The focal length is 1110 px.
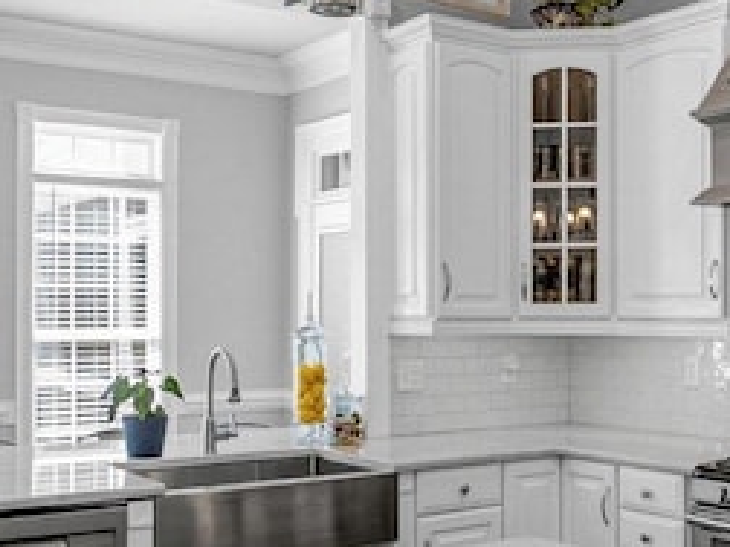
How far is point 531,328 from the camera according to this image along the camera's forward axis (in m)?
4.30

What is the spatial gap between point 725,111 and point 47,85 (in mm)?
4110

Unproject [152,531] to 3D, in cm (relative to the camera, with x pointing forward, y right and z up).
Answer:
(309, -59, -71)

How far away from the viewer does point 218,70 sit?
6.88 m

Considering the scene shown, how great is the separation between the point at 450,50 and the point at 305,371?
131 centimetres

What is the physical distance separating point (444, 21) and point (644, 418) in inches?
68.9

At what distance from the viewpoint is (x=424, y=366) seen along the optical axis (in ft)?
14.4

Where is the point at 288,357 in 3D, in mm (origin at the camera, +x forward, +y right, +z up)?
(7070, -481, -536)

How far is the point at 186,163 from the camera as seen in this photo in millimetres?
6802

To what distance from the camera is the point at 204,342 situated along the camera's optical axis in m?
6.83

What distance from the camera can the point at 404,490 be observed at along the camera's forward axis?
367 cm

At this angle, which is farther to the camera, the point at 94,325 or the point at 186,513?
the point at 94,325

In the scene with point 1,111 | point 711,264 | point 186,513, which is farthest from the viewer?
point 1,111

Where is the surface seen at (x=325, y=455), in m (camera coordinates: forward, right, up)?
(3.86, -0.13, -0.64)

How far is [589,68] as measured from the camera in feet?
14.0

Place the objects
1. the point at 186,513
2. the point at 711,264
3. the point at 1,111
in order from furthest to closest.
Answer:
the point at 1,111 > the point at 711,264 > the point at 186,513

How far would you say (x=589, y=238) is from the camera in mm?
4268

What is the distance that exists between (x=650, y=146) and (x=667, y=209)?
10.1 inches

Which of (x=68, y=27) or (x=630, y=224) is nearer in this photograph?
(x=630, y=224)

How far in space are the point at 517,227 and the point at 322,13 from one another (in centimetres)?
229

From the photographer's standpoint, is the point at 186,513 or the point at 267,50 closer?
the point at 186,513

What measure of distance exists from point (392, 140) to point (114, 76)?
9.23 ft

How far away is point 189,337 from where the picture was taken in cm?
677
